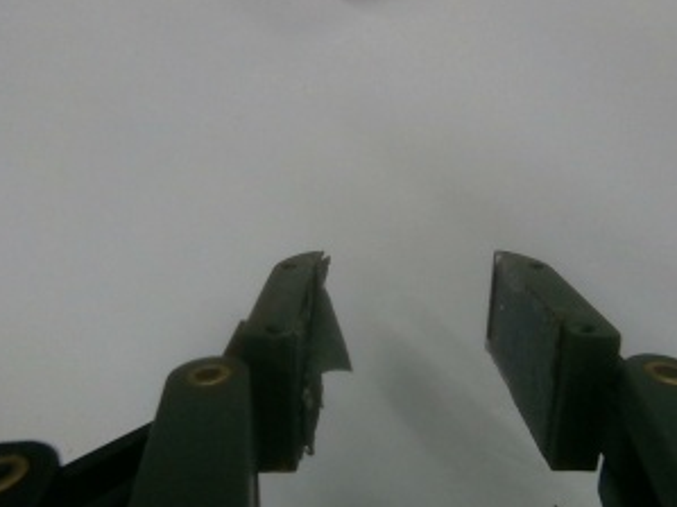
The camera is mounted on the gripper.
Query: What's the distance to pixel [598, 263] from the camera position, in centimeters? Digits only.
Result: 15.9
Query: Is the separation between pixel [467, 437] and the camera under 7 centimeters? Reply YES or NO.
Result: NO
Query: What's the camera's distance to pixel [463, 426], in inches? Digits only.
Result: 5.5
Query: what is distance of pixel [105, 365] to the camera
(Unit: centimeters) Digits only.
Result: 14.7
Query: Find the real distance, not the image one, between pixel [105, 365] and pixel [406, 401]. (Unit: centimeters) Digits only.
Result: 8.9
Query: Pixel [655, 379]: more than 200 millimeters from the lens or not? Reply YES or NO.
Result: NO
